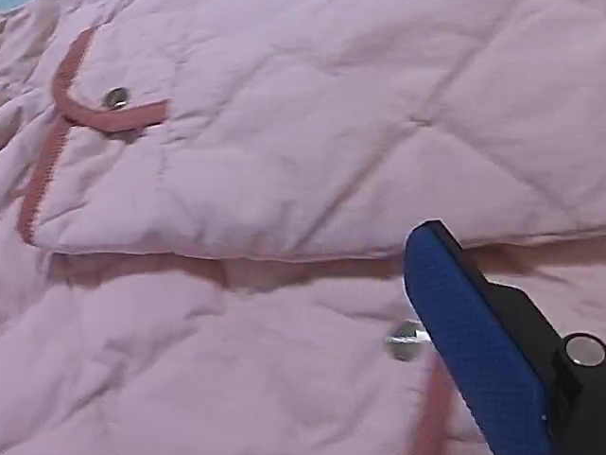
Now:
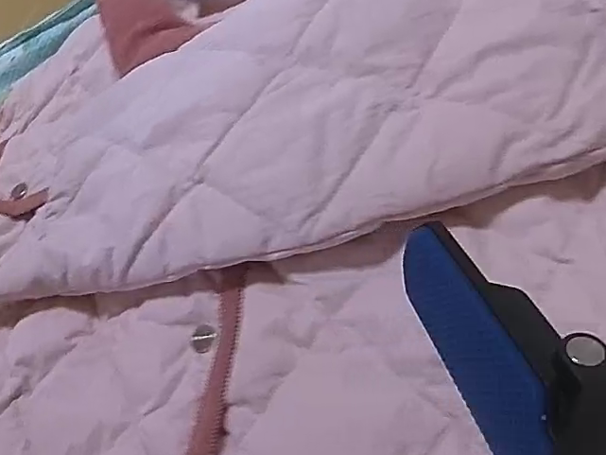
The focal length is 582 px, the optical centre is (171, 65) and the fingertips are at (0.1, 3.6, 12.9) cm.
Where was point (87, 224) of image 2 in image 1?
[244, 162]
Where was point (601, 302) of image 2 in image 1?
out of view
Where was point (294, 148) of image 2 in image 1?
[573, 97]
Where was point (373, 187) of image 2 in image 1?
out of view
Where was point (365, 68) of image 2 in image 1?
out of view
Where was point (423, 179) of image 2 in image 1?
out of view
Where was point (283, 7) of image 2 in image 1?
out of view
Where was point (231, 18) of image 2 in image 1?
out of view
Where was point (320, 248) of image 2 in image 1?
[595, 235]
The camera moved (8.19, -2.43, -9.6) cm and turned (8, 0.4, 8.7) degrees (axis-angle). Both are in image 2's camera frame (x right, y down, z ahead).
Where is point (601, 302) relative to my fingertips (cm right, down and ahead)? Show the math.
In image 1: out of view, so can't triangulate
Depth ≈ 14.9 cm
Right of the camera ≈ 15.0 cm
Down from the camera ≈ 8.3 cm
From the fingertips = (right, down, depth) - fingertips = (15.0, 8.3, 14.9) - (0.1, 3.6, 12.9) = (14.9, 4.7, 2.0) cm
Between the fingers? no
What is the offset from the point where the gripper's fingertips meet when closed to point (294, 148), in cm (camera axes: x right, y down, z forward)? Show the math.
In image 1: (573, 97)
Lens distortion: too large to triangulate
Depth ≈ 24.9 cm
Right of the camera = (x - centre x) * depth / focal length = (294 - 171) * 24.9 / 582 = 5.3 cm
Down from the camera = (y - centre y) * depth / focal length = (148 - 65) * 24.9 / 582 = 3.6 cm
From the fingertips = (right, down, depth) - fingertips = (5.3, 3.6, 24.9) - (0.1, 3.6, 12.9) = (5.2, 0.0, 12.0) cm
Between the fingers? no
